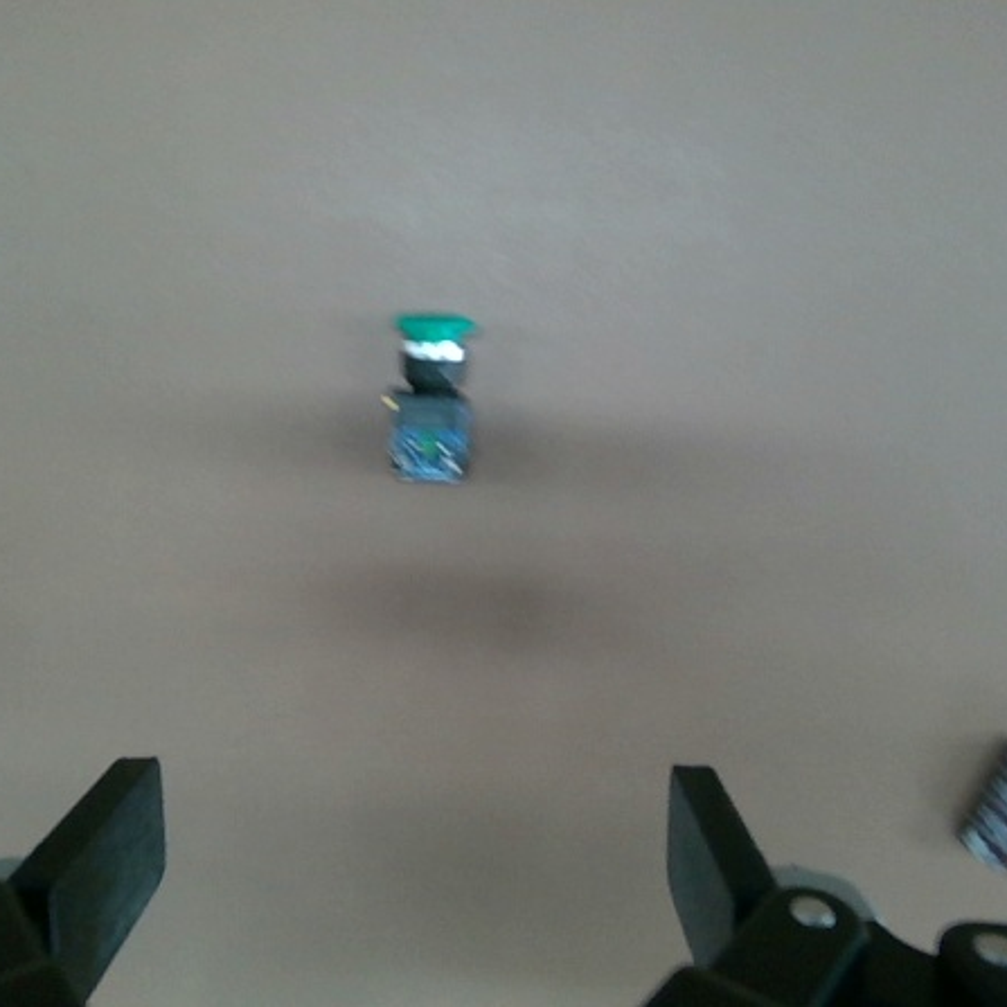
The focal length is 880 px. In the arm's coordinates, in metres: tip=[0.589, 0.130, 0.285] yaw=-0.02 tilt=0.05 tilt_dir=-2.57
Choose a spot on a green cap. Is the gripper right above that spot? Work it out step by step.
Green cap: pixel (417, 325)
Spot straight below the gripper: (479, 504)
Error right in the picture ≈ -0.026 m
Error up in the picture ≈ 0.091 m
Picture right, in the arm's axes = (cos(yaw), sin(yaw)) = (cos(-0.02), sin(-0.02)) = (1.000, -0.020)
Picture up, in the arm's axes = (-sin(yaw), cos(yaw)) = (0.020, 1.000)
Move = error right × picture right + error up × picture up = -0.026 × (1.000, -0.020) + 0.091 × (0.020, 1.000) = (-0.024, 0.092) m
Target = tip + move = (0.589, 0.130) + (-0.024, 0.092) = (0.565, 0.222) m
Length of the move = √((-0.024)² + 0.092²) = 0.095 m
Lined up (within 0.02 m)? 0.095 ≥ 0.02, so no
